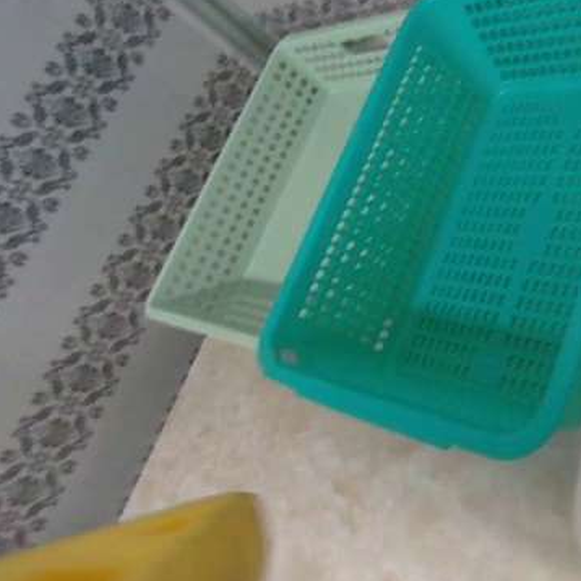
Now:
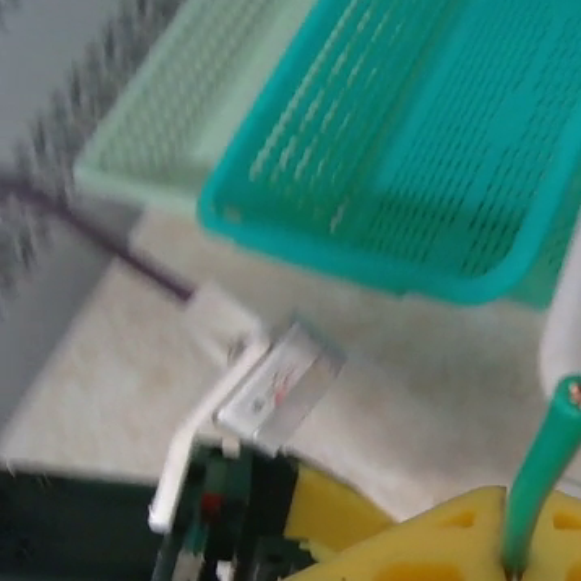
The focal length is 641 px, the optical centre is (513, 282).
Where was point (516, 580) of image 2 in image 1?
on the gripper
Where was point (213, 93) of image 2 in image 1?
[260, 214]
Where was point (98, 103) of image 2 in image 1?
[160, 239]
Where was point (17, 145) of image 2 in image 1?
[95, 289]
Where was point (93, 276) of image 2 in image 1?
[168, 391]
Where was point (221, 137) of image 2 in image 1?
[271, 254]
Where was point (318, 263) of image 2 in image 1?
[370, 414]
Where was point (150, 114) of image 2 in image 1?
[206, 244]
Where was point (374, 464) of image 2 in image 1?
[437, 580]
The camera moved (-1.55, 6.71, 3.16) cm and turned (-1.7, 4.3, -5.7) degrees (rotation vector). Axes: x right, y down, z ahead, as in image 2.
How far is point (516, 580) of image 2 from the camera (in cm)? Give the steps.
Same point in image 1: it moves with the camera, so can't triangulate
Depth by eye ≈ 6.8 cm
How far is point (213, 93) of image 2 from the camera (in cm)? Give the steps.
Same point in image 1: (260, 214)
Lens distortion: small
Corrected for the turn = (260, 214) rotated by (1.7, -4.3, 5.7) degrees = (211, 164)
Parallax in y = 164 - 93 = 71 px
Pixels from centre = 164 - 282 = -118 px
Depth = (focal length × move down - pixels from centre × move ahead) / parallax = (641 × 6.71 - (-118) × 3.16) / 71 = (4301.11 - (-372.88)) / 71 = 4673.99 / 71 = 65.8 cm
